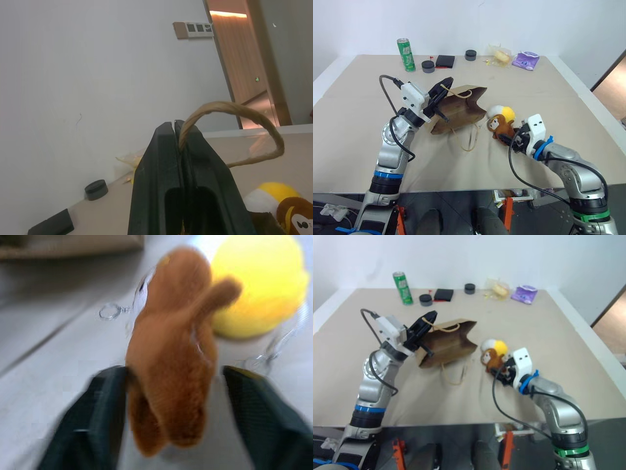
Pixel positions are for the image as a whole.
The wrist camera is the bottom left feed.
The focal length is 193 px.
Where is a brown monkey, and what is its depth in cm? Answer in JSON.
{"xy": [171, 357], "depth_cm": 7.2}
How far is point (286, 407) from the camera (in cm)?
6.4
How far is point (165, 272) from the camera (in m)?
0.100
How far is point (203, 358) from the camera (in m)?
0.071
